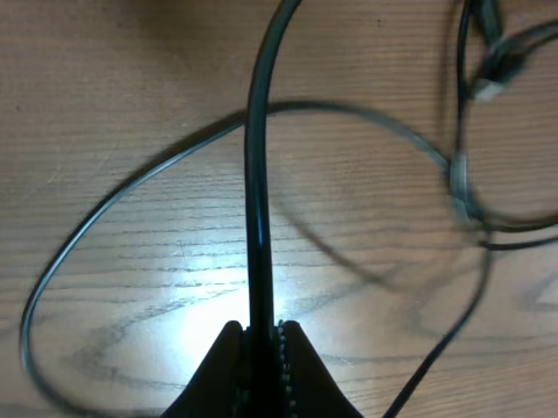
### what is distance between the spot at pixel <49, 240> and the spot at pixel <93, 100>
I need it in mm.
Estimated: 78 mm.

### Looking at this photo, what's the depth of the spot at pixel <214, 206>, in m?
0.211 m from the camera.

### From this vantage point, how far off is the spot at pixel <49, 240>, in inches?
Looks like 7.7 in.

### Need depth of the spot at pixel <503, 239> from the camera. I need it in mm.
264 mm, roughly.

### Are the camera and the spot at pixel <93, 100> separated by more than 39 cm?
no

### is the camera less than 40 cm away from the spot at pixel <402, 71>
yes

